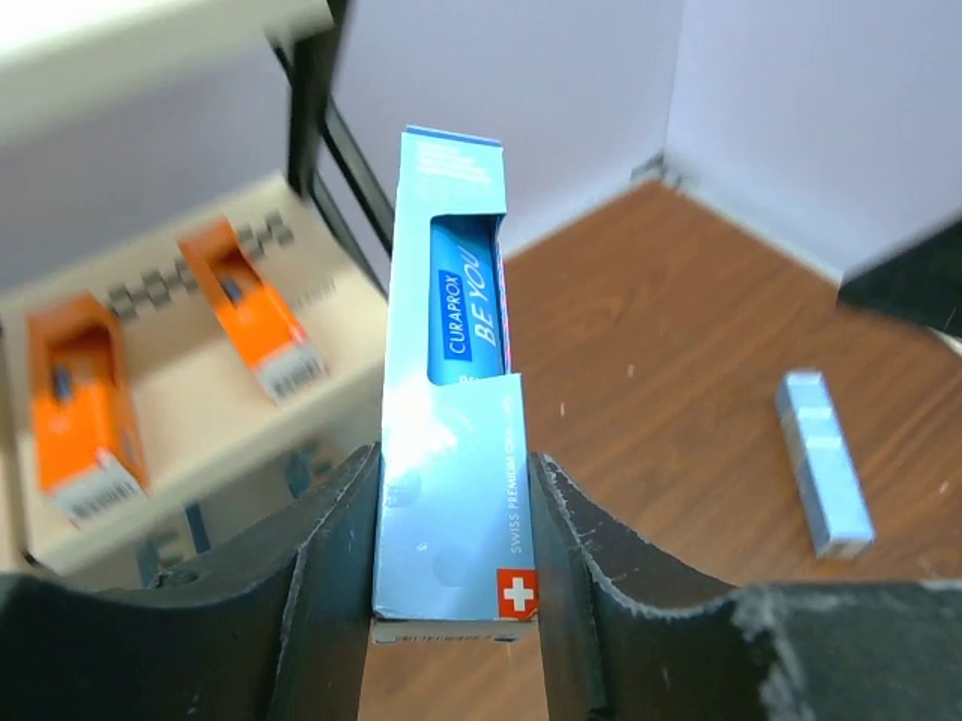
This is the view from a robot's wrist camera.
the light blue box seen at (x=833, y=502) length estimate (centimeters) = 16.7
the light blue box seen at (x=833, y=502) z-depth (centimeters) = 46.0
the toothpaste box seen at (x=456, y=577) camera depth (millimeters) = 122
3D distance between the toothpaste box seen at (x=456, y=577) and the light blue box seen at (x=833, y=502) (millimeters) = 443
